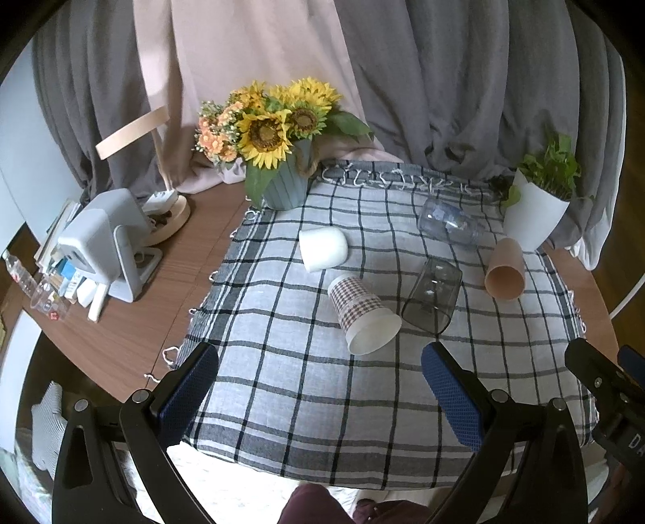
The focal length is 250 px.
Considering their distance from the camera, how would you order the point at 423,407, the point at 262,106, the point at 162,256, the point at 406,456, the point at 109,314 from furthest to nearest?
the point at 162,256 → the point at 109,314 → the point at 262,106 → the point at 423,407 → the point at 406,456

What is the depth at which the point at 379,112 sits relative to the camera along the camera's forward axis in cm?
49.6

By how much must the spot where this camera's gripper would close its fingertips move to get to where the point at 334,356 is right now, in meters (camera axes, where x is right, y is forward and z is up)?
(0.019, 0.181, -0.073)

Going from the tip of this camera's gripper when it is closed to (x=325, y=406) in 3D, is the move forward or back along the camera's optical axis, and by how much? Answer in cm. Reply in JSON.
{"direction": "forward", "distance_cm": 13.8}

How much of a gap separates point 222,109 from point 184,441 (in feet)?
1.64

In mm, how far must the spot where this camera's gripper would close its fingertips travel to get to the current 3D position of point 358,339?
161

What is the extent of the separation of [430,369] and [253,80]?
0.59 m

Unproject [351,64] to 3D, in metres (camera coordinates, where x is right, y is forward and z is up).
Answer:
(0.072, 0.418, 0.485)

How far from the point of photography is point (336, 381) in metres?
0.29

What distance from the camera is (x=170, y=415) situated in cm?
6.2

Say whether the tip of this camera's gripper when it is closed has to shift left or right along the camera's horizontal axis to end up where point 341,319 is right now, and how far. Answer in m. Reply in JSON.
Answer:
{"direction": "right", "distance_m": 0.026}

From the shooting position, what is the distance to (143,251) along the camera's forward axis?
0.47 meters

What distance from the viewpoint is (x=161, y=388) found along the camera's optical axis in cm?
6.9

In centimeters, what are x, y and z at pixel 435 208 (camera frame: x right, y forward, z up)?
(20.6, 40.1, 11.7)

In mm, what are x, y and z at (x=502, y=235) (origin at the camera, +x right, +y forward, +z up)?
(412, 445, 87)

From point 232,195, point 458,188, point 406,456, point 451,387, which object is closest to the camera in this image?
point 451,387

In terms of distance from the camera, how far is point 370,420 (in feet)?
0.83

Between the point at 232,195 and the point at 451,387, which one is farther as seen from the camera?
the point at 232,195

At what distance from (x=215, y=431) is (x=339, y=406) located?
0.16 meters

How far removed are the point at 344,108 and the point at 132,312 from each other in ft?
2.01

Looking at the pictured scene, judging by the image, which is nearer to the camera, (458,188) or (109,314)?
(109,314)

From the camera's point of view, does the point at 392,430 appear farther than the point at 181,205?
No

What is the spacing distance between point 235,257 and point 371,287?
0.25 meters

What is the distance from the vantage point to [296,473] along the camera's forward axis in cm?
21.5

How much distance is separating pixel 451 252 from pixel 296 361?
33.5 cm

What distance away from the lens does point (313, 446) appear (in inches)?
9.35

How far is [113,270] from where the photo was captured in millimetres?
329
